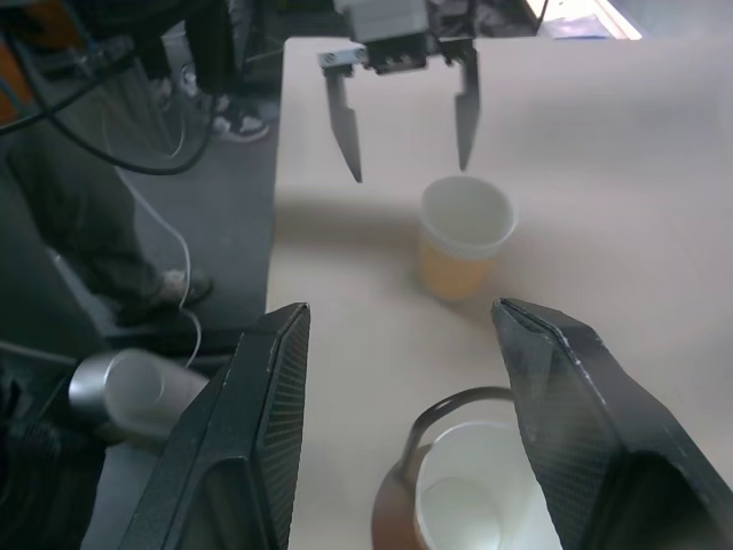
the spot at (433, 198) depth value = 341 mm
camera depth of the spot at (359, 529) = 278 mm
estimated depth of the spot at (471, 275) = 352 mm
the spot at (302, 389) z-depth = 88 mm
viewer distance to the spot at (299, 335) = 87 mm
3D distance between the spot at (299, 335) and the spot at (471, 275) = 282 mm
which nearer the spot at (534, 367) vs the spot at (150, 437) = The spot at (534, 367)
